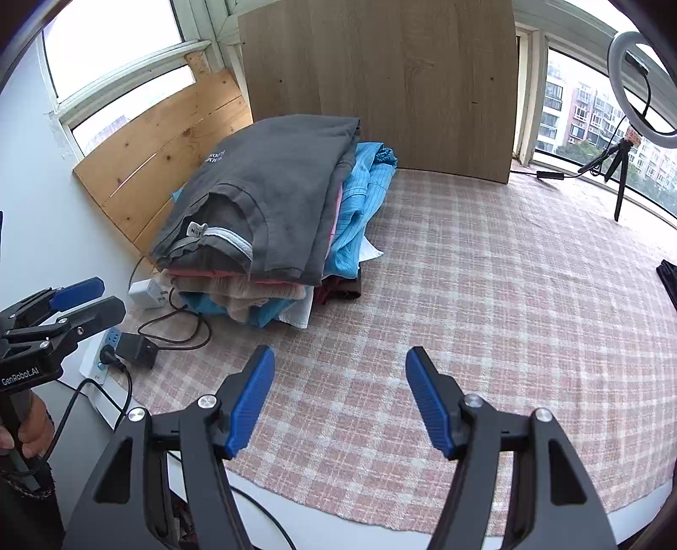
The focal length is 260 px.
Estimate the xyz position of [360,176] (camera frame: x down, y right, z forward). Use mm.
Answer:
(-124, 26, 289)

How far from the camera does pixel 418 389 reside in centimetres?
9.5

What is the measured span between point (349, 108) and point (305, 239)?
0.367 metres

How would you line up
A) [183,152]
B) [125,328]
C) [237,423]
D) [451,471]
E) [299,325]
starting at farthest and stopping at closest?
[183,152] → [125,328] → [299,325] → [451,471] → [237,423]

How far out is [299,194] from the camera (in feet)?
0.739

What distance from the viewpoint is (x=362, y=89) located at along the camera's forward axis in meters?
0.387

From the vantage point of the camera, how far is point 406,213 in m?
0.393

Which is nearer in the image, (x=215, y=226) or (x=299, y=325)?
(x=215, y=226)

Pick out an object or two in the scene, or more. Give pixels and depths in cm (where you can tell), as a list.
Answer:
- folded dark grey T-shirt [279, 195]: 22.9 cm
- power strip [93, 357]
- checked tablecloth [487, 275]: 30.2 cm

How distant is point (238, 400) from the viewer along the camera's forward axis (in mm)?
77

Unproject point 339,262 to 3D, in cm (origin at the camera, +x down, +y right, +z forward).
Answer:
(-2.0, 0.1, 26.0)

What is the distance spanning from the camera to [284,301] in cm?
27.0

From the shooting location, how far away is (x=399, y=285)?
1.036ft

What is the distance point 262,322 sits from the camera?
27.4 cm

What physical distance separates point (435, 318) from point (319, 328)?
0.133m

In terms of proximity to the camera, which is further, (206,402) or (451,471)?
(451,471)

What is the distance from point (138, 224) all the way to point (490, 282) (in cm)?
55.4

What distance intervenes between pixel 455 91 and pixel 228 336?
533 millimetres
